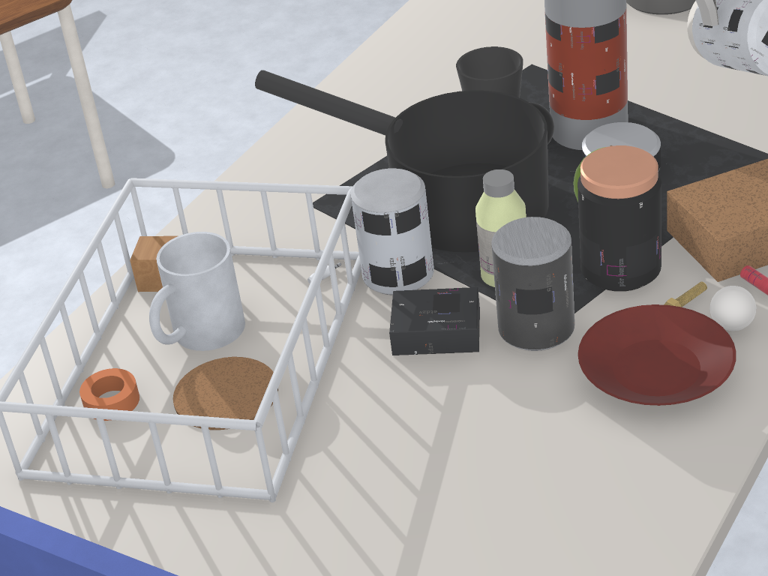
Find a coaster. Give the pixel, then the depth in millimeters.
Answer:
(223, 389), 1508 millimeters

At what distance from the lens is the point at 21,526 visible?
1.077m

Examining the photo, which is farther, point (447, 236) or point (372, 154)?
point (372, 154)

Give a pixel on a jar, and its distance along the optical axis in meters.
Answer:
(619,218), 1.507 meters

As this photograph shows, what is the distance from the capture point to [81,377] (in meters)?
1.552

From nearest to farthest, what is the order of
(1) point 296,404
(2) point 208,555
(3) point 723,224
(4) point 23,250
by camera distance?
(2) point 208,555 < (1) point 296,404 < (3) point 723,224 < (4) point 23,250

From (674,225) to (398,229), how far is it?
29.1cm

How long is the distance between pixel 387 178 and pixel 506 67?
0.319 m

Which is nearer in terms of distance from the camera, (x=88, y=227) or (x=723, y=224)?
(x=723, y=224)

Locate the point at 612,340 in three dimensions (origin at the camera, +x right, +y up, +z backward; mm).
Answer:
(216, -50, -1495)

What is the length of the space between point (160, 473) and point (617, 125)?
0.655 metres

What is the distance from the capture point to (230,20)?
12.972 ft

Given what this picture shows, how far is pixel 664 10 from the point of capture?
1.997 metres

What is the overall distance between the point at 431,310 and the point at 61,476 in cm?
38.2

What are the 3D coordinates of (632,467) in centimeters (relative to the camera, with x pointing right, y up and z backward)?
(21.6, -15.6, -137.4)

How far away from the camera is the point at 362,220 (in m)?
1.554

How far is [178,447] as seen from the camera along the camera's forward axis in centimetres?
145.7

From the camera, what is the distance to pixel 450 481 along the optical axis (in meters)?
1.384

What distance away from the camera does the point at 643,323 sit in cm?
150.7
